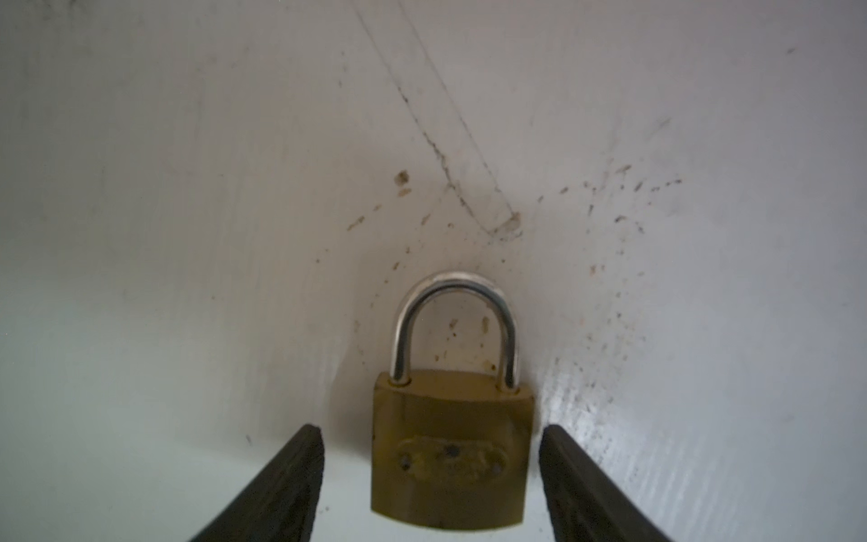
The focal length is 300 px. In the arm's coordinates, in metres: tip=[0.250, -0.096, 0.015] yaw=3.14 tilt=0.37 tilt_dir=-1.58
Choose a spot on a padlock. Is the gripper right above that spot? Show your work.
Padlock: pixel (450, 450)
Going straight down, the gripper lands at: (429, 445)
Error right in the picture ≈ 0.006 m
Error up in the picture ≈ 0.002 m
Picture right, in the arm's axes = (cos(yaw), sin(yaw)) = (cos(3.14), sin(3.14)) = (-1.000, 0.002)
Picture up, in the arm's axes = (-sin(yaw), cos(yaw)) = (-0.002, -1.000)
Move = error right * picture right + error up * picture up = 0.006 * (-1.000, 0.002) + 0.002 * (-0.002, -1.000) = (-0.006, -0.002) m
Target = tip + move = (0.250, -0.096) + (-0.006, -0.002) = (0.244, -0.098) m
Length of the move = sqrt((-0.006)^2 + (-0.002)^2) = 0.006 m
Lined up (within 0.02 m)? 0.006 < 0.02, so yes
